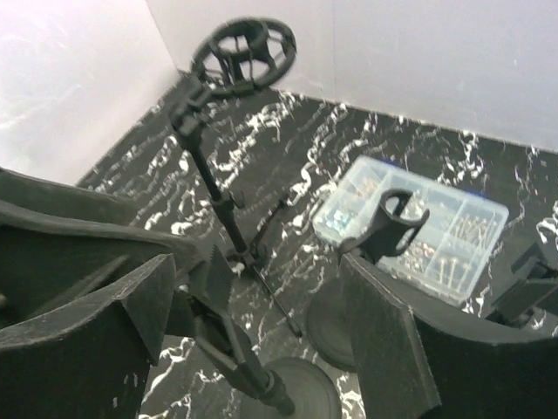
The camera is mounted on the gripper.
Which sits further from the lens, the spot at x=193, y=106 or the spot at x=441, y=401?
spot at x=193, y=106
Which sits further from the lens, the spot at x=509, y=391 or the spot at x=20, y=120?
spot at x=20, y=120
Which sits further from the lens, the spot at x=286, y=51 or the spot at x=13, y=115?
spot at x=13, y=115
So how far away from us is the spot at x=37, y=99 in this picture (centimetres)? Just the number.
63.1
